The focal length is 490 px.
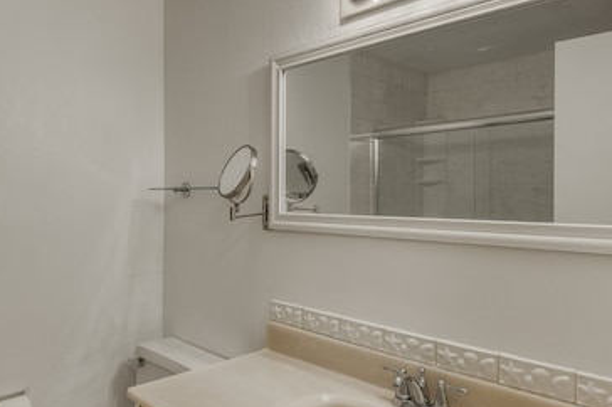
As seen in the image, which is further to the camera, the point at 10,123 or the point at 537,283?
the point at 10,123

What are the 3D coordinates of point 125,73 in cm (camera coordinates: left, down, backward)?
(80, -57, -202)

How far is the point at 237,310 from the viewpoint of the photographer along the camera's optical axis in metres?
1.82

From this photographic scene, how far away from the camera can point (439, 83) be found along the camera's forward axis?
1342 mm

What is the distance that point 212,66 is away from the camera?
193 cm

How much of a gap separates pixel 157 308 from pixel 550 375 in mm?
1580

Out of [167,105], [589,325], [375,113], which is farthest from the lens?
[167,105]

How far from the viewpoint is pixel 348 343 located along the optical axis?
4.84 ft

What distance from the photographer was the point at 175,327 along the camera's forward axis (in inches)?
82.9

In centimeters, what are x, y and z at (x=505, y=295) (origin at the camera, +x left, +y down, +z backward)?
(-45, 21, -122)

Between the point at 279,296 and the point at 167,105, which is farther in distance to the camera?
the point at 167,105

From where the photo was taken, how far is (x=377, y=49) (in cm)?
144

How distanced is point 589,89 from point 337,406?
95 centimetres

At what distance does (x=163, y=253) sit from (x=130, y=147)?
1.67 ft

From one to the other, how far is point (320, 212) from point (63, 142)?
108 cm

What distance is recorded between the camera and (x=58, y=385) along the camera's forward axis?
1.82m

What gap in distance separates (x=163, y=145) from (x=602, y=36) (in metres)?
1.66

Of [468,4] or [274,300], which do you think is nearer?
[468,4]

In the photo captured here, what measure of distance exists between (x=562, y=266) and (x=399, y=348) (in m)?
0.46

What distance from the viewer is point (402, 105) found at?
4.61 ft

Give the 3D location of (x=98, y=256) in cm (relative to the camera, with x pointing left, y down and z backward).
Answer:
(88, 22, -195)

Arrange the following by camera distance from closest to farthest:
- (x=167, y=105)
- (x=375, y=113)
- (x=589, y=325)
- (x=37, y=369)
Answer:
(x=589, y=325), (x=375, y=113), (x=37, y=369), (x=167, y=105)

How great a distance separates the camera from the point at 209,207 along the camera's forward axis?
1.95 metres
